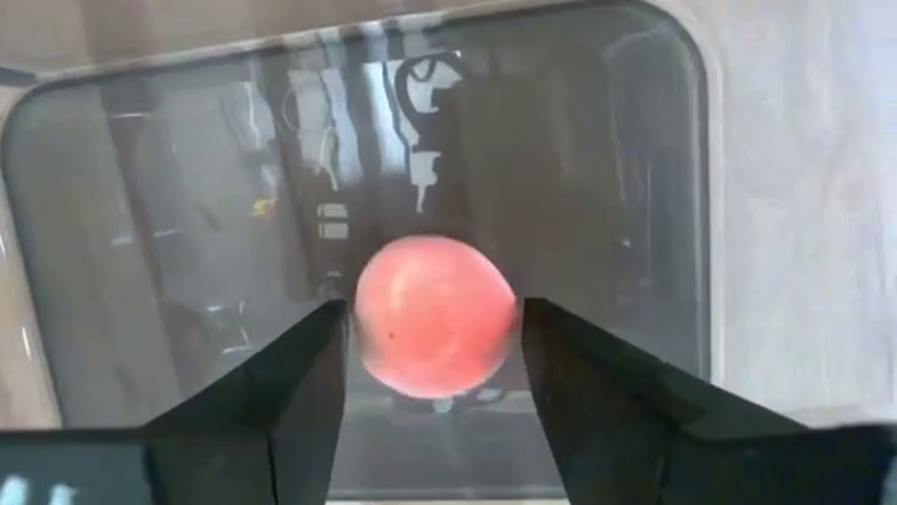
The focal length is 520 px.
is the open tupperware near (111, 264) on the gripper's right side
No
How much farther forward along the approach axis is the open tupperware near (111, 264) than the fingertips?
~1.2 inches
